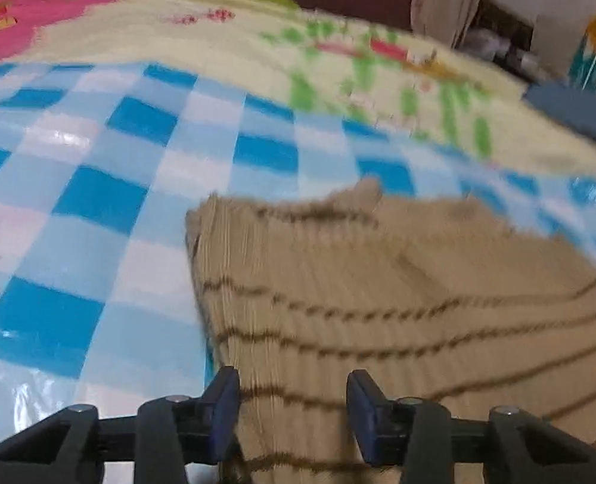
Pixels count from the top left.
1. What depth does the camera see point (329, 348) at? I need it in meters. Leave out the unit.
0.204
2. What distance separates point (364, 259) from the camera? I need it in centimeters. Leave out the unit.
26.9
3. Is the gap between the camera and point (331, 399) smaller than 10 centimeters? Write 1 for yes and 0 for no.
0
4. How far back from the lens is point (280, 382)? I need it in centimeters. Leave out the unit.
17.9
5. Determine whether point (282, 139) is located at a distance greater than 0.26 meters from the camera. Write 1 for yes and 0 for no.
1
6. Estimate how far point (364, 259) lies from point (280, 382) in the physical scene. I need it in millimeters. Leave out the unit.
112
